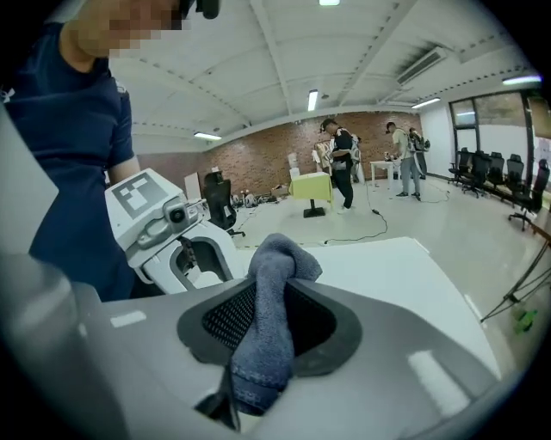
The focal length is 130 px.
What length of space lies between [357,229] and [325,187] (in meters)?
0.81

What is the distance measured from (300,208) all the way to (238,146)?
3577 mm

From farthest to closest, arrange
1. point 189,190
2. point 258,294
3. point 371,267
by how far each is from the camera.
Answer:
point 189,190 → point 371,267 → point 258,294

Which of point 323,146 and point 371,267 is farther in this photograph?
point 323,146

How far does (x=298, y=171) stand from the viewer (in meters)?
4.16

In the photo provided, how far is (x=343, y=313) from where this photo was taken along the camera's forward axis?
0.237 feet

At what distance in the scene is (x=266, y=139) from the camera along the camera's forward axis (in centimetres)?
428.1

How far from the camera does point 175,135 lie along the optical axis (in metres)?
2.95

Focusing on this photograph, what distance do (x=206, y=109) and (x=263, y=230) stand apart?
336.3cm

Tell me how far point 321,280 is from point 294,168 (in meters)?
4.37

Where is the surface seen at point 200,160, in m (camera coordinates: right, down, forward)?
(-3.116, -2.415, 4.895)

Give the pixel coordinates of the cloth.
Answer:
[270, 276]

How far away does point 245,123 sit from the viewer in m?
3.83

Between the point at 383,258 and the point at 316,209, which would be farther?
the point at 316,209

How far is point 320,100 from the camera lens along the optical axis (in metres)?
3.11

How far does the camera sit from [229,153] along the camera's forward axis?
4744mm

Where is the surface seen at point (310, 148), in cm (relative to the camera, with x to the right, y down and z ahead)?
(126.1, -233.4, 405.0)

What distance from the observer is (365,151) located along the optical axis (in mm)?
3557
